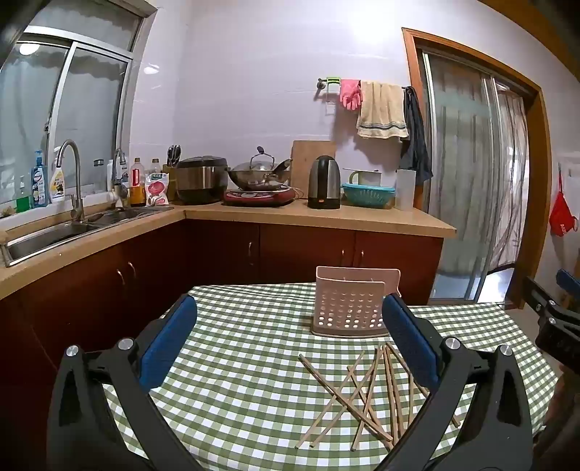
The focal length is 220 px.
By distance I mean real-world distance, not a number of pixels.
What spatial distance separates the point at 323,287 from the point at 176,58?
6.429ft

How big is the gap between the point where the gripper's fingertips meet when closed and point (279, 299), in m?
0.498

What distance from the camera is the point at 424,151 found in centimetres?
105.1

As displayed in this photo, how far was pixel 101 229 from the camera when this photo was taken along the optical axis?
0.550m

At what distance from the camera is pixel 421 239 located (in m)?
0.743

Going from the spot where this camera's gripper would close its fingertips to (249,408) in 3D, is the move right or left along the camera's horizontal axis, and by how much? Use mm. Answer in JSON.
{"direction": "left", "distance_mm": 64}

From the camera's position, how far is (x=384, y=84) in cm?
100.4

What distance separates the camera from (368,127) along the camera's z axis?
111.8 centimetres

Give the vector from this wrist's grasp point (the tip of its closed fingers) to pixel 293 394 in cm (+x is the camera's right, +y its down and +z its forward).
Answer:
(0.7, 23.2, 17.3)

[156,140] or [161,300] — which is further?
[156,140]

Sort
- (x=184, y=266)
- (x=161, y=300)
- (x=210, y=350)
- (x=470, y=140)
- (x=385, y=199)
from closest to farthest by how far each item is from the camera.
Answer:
(x=210, y=350), (x=161, y=300), (x=184, y=266), (x=385, y=199), (x=470, y=140)

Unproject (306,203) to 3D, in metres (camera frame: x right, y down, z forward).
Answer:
(0.081, -0.152, 1.102)

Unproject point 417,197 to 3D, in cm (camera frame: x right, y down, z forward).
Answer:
(76.9, -22.0, 118.3)

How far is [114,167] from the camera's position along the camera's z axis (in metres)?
0.916

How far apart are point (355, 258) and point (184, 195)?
2.756 ft

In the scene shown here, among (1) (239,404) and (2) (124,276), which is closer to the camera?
(1) (239,404)

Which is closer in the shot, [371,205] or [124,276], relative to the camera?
[124,276]

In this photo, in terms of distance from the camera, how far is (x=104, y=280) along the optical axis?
0.500 metres

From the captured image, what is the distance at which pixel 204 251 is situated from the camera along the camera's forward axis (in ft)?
3.113

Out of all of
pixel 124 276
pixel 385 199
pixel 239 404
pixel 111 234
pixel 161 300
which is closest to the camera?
pixel 239 404

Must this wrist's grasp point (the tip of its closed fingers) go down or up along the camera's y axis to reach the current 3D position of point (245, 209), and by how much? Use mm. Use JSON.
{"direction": "up", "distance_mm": 132}

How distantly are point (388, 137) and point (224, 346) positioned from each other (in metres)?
1.223

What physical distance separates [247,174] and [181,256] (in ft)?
1.594

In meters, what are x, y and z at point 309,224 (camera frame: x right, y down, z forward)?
(0.072, -0.034, 0.804)

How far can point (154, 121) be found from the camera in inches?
48.01

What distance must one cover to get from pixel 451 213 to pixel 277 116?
4.820ft

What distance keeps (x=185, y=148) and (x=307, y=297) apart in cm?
142.7
